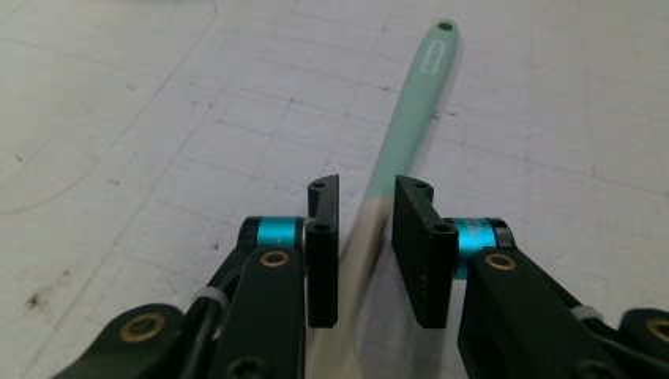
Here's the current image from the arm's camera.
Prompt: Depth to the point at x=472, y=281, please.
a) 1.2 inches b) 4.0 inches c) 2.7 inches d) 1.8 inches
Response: c

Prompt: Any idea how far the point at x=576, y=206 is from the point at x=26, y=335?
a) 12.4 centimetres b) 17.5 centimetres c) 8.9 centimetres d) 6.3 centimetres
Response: b

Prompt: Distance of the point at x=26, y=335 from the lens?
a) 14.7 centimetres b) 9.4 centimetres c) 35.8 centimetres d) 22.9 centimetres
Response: b

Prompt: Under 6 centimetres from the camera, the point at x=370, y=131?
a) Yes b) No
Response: b

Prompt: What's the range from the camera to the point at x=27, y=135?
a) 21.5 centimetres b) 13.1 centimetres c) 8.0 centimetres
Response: b

